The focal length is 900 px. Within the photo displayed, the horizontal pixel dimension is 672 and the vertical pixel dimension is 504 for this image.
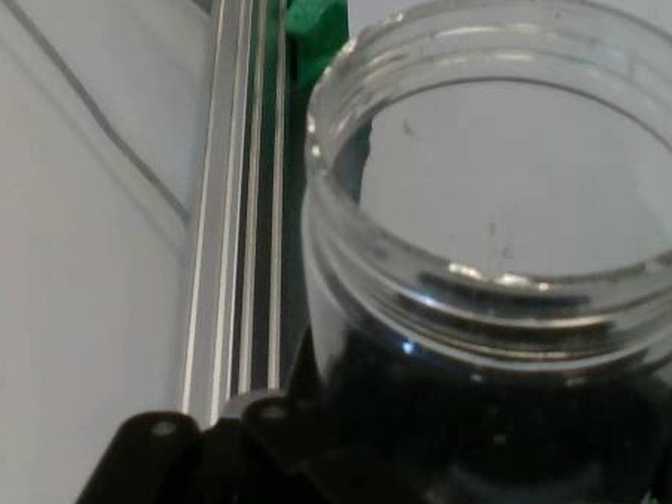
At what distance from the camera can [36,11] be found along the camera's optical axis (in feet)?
2.392

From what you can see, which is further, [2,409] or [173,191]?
[173,191]

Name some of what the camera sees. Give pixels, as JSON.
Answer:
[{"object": "jar", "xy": [515, 211]}]

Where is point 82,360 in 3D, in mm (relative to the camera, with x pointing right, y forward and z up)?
(-178, 629, -76)

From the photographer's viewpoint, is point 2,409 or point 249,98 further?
point 249,98

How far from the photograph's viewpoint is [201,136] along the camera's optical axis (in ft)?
2.635

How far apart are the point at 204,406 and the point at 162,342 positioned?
0.089m

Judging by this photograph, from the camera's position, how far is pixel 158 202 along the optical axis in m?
0.751

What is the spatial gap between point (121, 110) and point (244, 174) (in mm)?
129

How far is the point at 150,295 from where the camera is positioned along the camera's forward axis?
70.4cm

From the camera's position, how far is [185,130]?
0.815m

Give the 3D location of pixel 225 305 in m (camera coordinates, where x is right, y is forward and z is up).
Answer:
(-0.081, 0.655, -0.039)

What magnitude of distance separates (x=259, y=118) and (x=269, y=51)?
100 millimetres

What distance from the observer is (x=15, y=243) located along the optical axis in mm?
623

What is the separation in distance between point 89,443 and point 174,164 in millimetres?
274

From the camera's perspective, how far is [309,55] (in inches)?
34.62

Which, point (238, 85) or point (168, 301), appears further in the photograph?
point (238, 85)

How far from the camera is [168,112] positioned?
0.809 meters
